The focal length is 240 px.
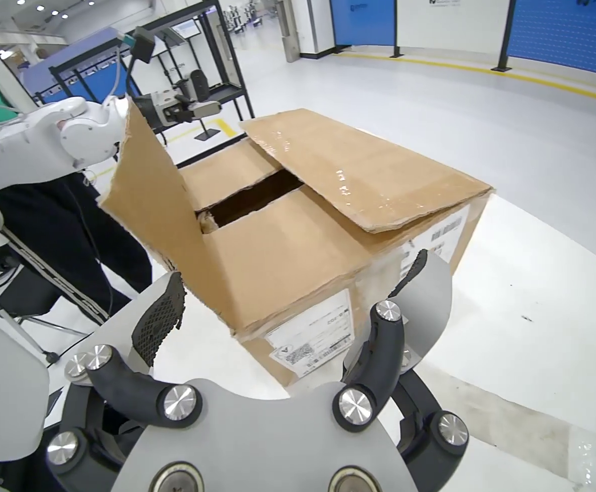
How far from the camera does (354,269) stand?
18.8 cm

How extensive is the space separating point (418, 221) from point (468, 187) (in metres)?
0.053

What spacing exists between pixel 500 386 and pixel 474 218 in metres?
0.175

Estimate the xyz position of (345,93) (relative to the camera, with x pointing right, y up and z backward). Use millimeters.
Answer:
(486, 1642, -2558)

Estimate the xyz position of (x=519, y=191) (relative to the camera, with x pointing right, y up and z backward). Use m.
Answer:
(1.103, 0.267, -1.213)

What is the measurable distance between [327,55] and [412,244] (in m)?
4.767

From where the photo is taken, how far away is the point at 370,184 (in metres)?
0.225

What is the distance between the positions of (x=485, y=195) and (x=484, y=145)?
1742 mm

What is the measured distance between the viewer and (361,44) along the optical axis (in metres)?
3.409

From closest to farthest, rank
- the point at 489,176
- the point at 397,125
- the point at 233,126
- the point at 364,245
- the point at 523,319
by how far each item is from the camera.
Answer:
1. the point at 364,245
2. the point at 523,319
3. the point at 489,176
4. the point at 397,125
5. the point at 233,126

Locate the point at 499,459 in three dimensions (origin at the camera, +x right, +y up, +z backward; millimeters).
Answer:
(183, -192, -210)

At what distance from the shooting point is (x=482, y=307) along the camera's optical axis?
29.9 cm

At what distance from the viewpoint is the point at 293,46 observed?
4027 millimetres

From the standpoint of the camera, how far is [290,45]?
4.012m

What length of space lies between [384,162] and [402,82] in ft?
9.371

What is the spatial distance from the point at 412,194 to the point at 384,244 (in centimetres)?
5.2

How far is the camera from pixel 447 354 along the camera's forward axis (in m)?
0.276

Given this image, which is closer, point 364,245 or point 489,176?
point 364,245

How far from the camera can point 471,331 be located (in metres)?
0.285

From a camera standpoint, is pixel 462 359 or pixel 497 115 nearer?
pixel 462 359

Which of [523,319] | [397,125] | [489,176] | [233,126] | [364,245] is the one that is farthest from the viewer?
[233,126]

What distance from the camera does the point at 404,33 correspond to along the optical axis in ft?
9.134
